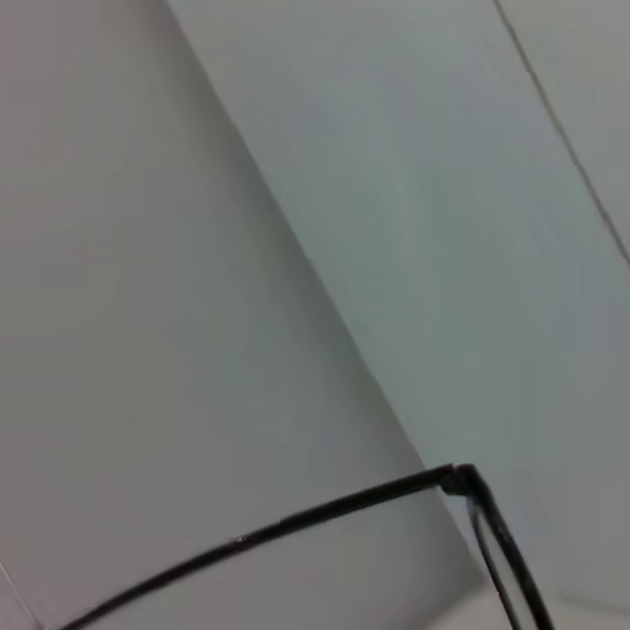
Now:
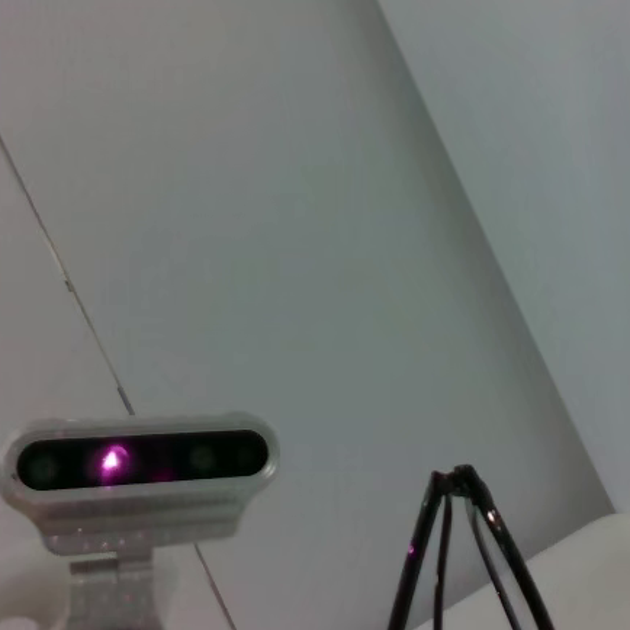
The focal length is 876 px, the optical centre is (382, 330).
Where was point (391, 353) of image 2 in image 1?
[253, 433]
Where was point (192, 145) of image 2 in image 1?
[29, 242]
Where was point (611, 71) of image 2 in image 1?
[439, 170]
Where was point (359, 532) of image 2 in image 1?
[231, 617]
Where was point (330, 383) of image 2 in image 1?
[192, 471]
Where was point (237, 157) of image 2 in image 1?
[79, 250]
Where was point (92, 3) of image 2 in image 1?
out of view
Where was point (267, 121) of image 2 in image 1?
[109, 210]
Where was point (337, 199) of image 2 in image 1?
[188, 284]
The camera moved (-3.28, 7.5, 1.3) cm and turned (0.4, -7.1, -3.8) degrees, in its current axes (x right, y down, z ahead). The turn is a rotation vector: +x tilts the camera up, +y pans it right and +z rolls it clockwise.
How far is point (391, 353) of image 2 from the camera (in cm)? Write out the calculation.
Match in image 1: (253, 433)
Lens distortion: small
Without the rotation = (253, 433) rotated by (-0.4, 7.1, 3.8) degrees = (356, 433)
Shift in y = 433 − 353 = 80 px
Pixels from centre = 433 − 330 = 103 px
Depth = (focal length × move down − pixels from centre × move ahead) / shift = (876 × 7.5 − 103 × 1.3) / 80 = (6570 − 133.9) / 80 = 6436.1 / 80 = 80.5 cm
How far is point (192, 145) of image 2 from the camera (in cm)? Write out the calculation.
Match in image 1: (29, 242)
Lens distortion: small
Without the rotation = (29, 242) rotated by (-0.4, 7.1, 3.8) degrees = (156, 233)
Shift in y = 233 − 145 = 88 px
Pixels from centre = 233 − 330 = -97 px
Depth = (focal length × move down − pixels from centre × move ahead) / shift = (876 × 7.5 − (-97) × 1.3) / 88 = (6570 − (-126.1)) / 88 = 6696.1 / 88 = 76.1 cm
